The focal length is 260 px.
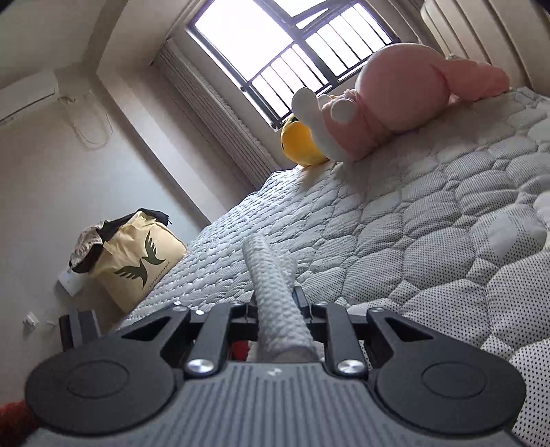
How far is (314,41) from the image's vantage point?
62.70 inches

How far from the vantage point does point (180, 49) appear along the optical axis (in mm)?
1961

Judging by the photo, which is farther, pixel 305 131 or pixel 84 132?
pixel 84 132

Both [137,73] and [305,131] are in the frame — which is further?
[137,73]

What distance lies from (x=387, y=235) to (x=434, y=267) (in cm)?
9.5

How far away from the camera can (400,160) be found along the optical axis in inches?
16.68

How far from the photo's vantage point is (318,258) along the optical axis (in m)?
0.353

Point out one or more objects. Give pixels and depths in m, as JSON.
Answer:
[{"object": "cream tote bag", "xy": [137, 254], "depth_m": 1.172}]

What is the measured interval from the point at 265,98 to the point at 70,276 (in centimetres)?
204.6

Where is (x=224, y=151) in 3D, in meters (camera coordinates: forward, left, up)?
(2.399, 0.502, 0.801)

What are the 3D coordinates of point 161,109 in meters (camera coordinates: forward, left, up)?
(2.077, 1.098, 1.192)

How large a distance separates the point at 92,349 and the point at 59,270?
1693mm

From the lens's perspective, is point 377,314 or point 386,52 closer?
point 377,314

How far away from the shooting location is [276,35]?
5.441 feet

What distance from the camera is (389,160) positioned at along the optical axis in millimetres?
462

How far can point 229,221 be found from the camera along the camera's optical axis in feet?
4.176

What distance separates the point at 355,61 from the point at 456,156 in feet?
5.870

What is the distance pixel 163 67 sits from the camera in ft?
6.832
